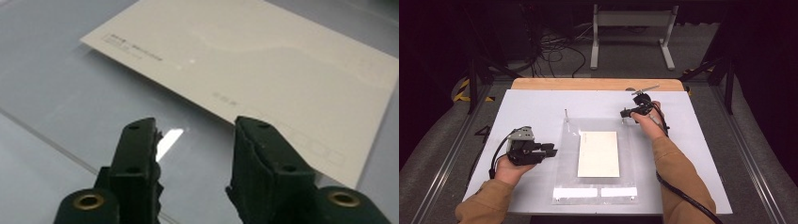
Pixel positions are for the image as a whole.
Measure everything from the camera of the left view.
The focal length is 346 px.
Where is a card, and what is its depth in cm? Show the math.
Pixel: (250, 59)
Edges: (134, 3), (379, 126)
Apparent size = √((379 - 134)² + (126 - 3)²) = 274 px
Physical size ≈ 20.1 cm
Distance from the camera = focal length × physical size / apparent size = 346 × 20.1 / 274 = 25.4 cm
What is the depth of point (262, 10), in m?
0.294
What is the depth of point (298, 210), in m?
0.081
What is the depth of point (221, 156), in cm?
20.3
